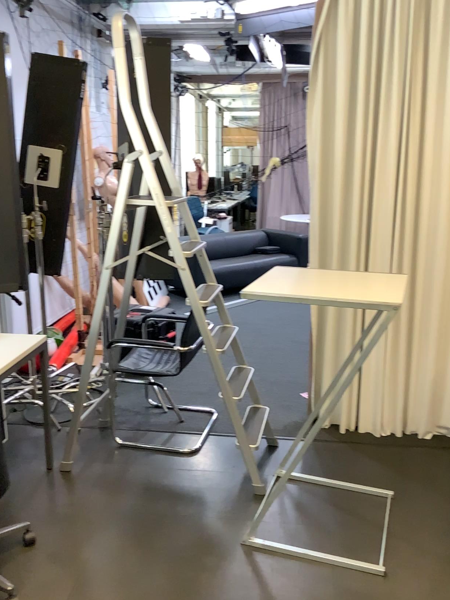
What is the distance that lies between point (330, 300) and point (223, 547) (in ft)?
3.74

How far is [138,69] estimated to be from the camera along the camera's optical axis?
2.87m

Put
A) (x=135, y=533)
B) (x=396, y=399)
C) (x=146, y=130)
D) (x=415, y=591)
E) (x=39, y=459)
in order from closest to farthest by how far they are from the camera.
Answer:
(x=415, y=591) < (x=135, y=533) < (x=146, y=130) < (x=39, y=459) < (x=396, y=399)

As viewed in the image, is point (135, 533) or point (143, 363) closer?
point (135, 533)

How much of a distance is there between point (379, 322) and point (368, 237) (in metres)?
1.19

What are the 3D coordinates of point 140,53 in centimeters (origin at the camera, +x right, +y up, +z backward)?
(-42, 125, -292)

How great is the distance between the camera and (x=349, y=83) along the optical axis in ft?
9.98

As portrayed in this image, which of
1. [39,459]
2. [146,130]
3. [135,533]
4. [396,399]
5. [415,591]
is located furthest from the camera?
[396,399]

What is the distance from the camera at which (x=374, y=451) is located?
10.7 feet

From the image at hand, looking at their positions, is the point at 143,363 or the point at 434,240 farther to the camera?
the point at 143,363

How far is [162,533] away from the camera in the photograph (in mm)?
2552

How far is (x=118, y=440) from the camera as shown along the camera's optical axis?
3.37m

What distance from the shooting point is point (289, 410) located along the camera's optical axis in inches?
154

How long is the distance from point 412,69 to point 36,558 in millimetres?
2889

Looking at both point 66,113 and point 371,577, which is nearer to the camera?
point 371,577

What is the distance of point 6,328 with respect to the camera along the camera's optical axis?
10.5ft

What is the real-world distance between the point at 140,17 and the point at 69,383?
2315 mm

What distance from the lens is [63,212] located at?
358 centimetres

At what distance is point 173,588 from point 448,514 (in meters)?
1.30

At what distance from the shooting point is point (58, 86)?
3470 millimetres

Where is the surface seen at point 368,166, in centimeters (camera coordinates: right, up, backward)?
(78, 72, -314)

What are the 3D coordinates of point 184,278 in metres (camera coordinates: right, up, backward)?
(-0.19, 0.10, -2.82)

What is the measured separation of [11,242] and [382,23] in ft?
7.28
